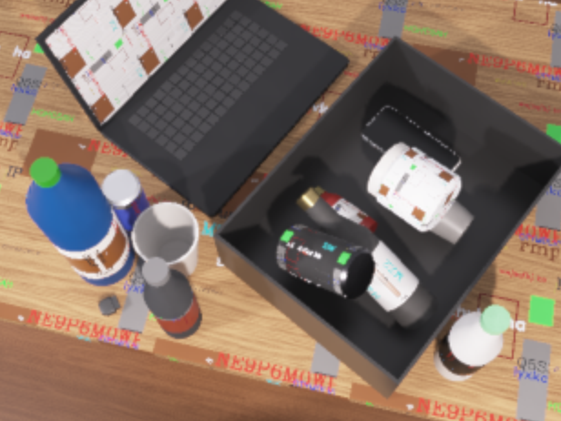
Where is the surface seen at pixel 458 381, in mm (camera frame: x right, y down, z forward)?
(239, 230, 1068)

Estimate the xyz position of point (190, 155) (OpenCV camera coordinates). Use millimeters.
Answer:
(-138, -83, 1181)

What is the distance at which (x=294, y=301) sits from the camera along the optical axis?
99.0cm

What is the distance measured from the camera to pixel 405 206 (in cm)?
101.9

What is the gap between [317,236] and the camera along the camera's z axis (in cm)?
100.6

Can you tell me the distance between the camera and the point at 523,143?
111.4cm

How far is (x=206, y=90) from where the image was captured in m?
1.22

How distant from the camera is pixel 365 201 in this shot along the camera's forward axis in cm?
116.1

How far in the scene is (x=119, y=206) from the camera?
1.03 metres

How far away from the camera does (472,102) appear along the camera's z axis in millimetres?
1122

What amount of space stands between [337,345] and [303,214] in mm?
224

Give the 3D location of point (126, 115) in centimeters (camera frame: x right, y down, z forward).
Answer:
(-24.1, -14.8, 120.8)

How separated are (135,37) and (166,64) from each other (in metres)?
0.09

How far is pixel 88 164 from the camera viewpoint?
1191 mm

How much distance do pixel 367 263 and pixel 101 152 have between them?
0.47 meters
